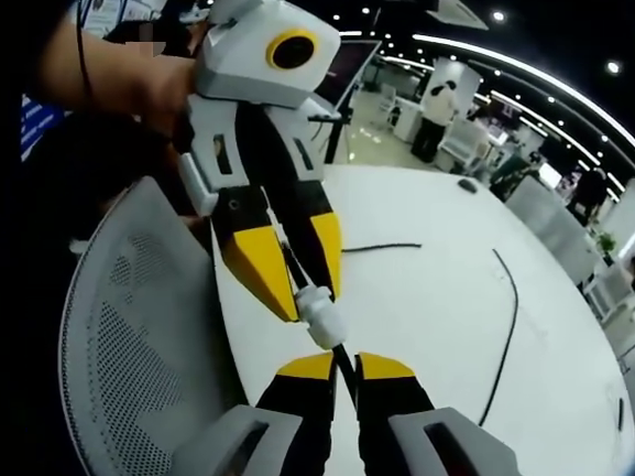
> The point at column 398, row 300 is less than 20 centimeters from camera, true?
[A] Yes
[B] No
[B]
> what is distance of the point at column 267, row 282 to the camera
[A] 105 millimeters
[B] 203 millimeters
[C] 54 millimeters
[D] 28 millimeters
[A]
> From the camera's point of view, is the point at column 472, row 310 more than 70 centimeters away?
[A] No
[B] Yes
[A]
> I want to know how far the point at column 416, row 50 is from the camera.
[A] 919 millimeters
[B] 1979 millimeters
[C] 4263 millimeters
[C]
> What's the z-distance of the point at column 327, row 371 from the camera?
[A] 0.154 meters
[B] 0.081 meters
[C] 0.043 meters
[B]
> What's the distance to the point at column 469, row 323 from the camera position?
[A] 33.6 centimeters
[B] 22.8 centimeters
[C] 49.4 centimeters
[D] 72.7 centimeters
[A]
